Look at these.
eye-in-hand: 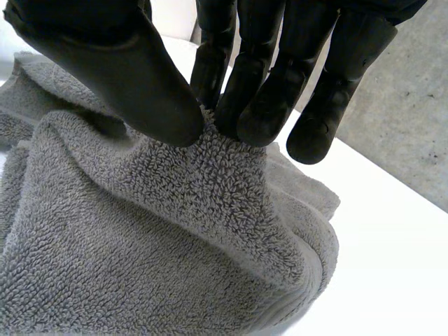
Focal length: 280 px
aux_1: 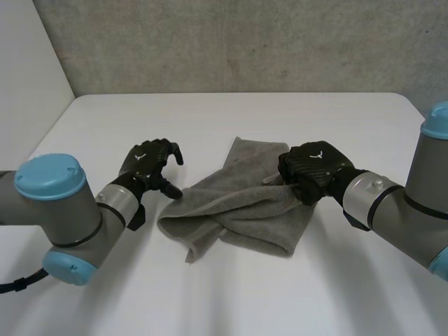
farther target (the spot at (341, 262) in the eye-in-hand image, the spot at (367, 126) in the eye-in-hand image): The spot at (367, 126) in the eye-in-hand image
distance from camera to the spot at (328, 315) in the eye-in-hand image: 318 millimetres
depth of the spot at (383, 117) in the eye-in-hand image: 586 millimetres
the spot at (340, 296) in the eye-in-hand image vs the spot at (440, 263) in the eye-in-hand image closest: The spot at (340, 296) in the eye-in-hand image
